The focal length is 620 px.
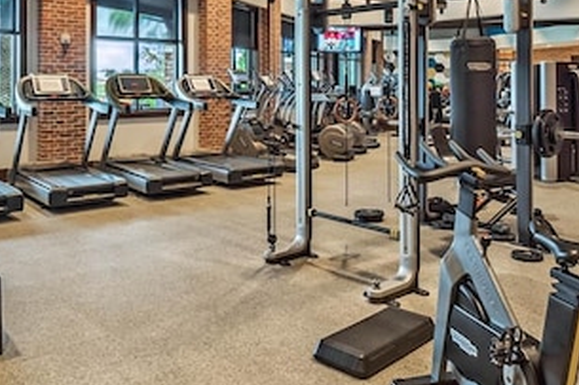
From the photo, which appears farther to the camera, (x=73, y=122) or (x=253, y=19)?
(x=253, y=19)

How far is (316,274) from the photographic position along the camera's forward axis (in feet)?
15.4

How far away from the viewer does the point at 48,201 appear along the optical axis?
6804 millimetres

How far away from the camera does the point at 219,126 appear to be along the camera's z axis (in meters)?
10.6

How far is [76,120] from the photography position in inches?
349

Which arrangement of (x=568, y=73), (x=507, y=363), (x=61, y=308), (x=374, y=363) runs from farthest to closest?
(x=568, y=73) → (x=61, y=308) → (x=374, y=363) → (x=507, y=363)

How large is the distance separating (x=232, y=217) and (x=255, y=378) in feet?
11.5

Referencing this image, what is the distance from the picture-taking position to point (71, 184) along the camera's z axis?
22.9 ft

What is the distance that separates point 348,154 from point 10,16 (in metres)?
4.96

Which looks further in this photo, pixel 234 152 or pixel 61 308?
pixel 234 152

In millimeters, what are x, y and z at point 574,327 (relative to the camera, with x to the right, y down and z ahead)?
(935, 434, 2065)

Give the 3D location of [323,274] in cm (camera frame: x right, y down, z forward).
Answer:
(26, 58, 468)

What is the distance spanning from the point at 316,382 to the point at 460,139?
3308 mm

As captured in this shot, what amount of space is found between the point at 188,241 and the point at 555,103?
19.8 ft

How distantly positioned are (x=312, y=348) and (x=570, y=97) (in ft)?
23.5

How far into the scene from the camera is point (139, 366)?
10.7 feet

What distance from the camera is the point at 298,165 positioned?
4.79m

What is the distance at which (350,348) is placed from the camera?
322 centimetres

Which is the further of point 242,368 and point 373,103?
point 373,103

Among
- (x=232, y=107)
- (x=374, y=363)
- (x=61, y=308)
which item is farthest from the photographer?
(x=232, y=107)

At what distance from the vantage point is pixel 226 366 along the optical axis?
323 cm

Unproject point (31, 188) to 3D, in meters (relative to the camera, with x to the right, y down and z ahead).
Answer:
(-2.95, -0.07, 7.31)

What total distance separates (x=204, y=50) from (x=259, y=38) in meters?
2.36
